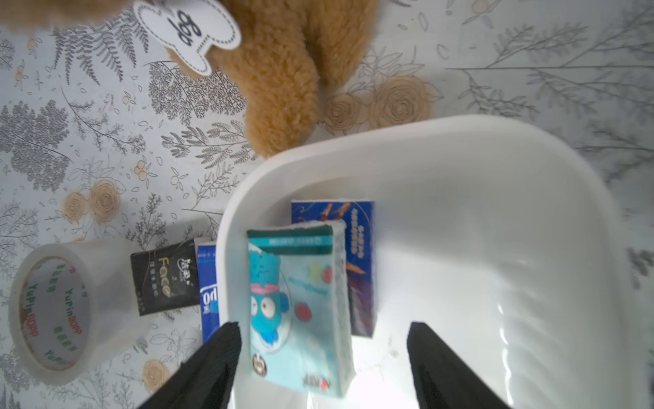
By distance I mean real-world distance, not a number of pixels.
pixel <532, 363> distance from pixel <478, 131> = 13.0 centimeters.
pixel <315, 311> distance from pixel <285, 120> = 10.3 centimeters.
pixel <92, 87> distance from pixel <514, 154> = 35.1 centimeters.
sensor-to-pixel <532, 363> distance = 13.0 centimeters.
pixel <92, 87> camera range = 23.0 centimeters.
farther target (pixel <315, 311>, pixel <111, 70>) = Pixel <111, 70>.
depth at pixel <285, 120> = 14.2 centimeters.
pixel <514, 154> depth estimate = 9.2 centimeters.
